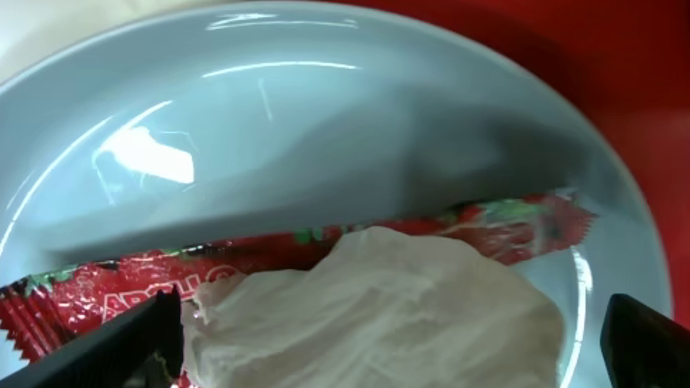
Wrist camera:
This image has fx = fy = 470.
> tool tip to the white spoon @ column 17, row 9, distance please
approx. 9.6 centimeters
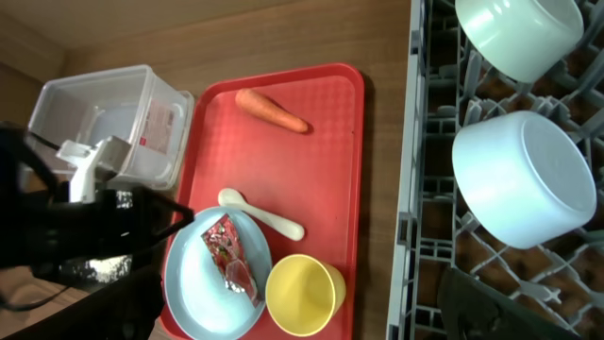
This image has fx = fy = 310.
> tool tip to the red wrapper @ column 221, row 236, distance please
approx. 37.3 centimeters
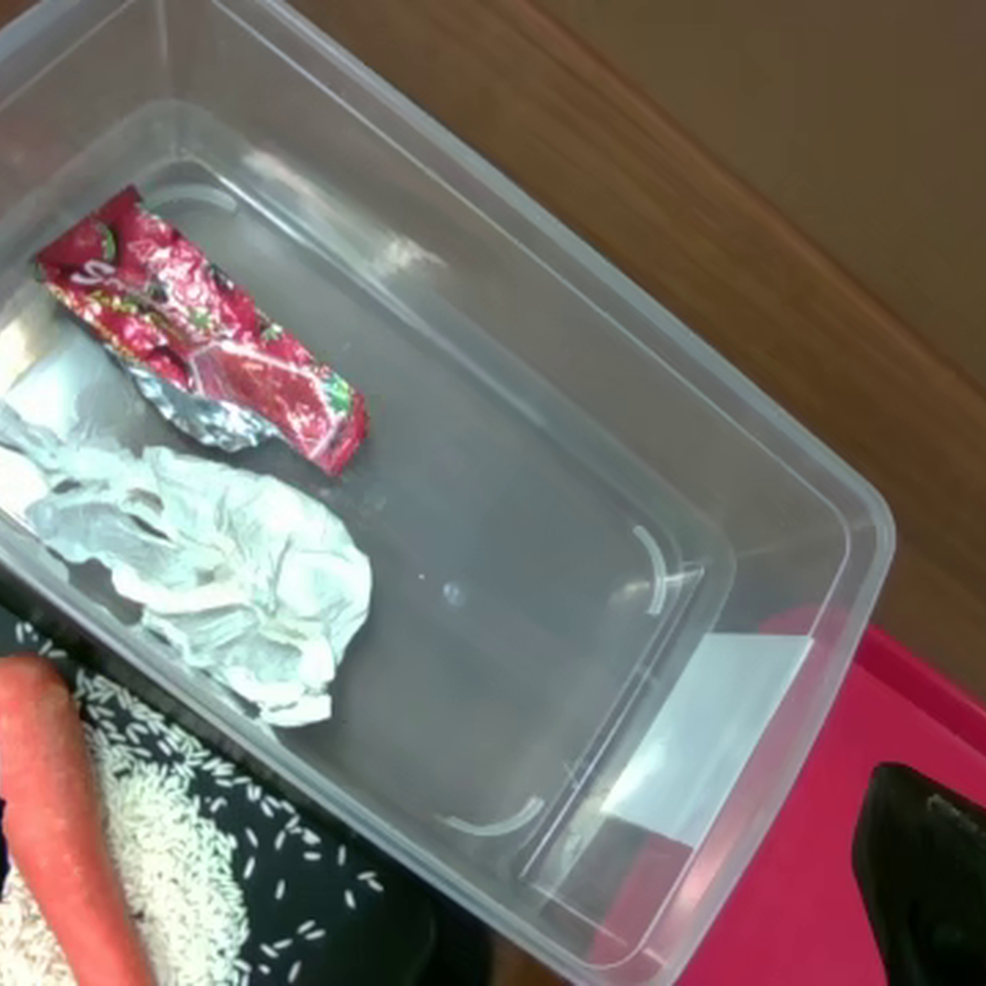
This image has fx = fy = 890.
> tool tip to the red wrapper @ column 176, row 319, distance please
approx. 28.6 centimeters
